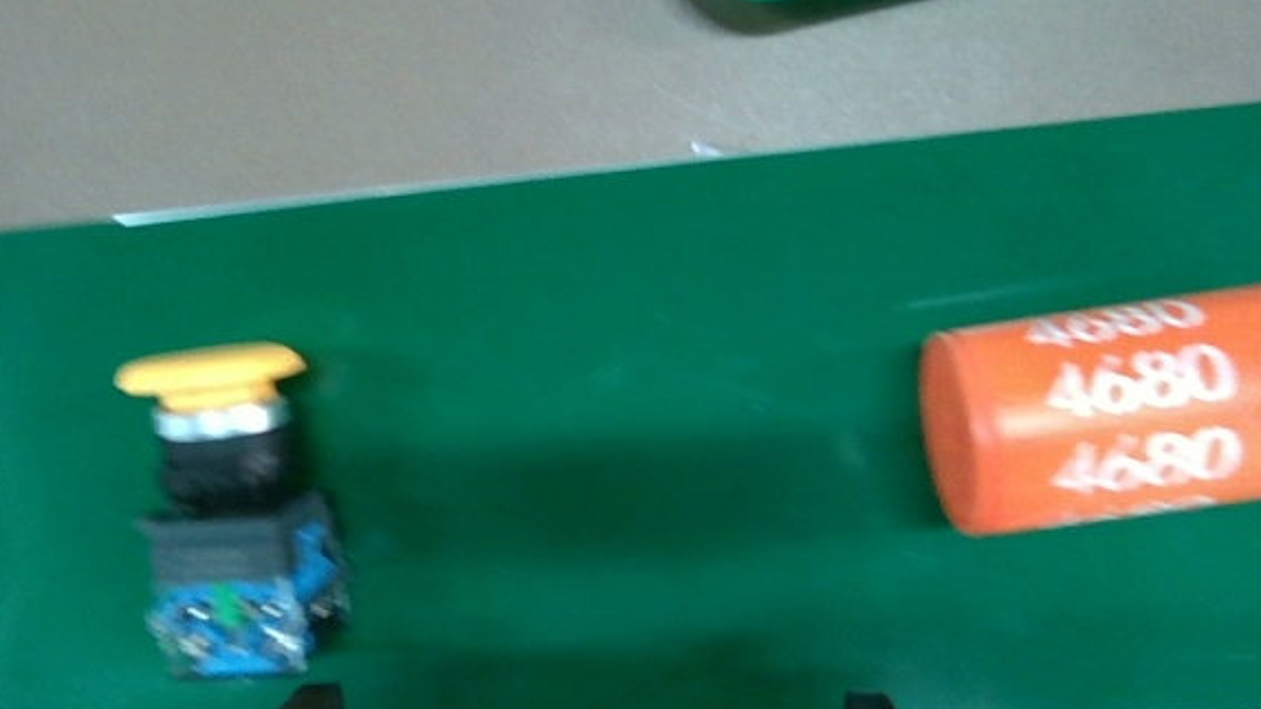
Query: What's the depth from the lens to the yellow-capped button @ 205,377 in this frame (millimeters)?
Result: 203 mm
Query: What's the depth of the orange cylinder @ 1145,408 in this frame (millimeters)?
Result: 174 mm
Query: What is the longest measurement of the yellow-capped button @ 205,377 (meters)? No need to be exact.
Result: 0.04 m
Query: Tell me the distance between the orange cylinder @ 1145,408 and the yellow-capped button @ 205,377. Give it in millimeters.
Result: 211 mm
